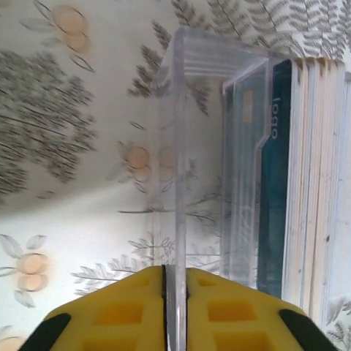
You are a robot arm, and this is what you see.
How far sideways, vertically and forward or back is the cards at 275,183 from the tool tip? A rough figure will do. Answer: Shift 4 cm to the right, 2 cm up and 3 cm forward.
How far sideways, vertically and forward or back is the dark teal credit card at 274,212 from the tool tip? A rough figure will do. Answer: Shift 4 cm to the right, 1 cm up and 3 cm forward.
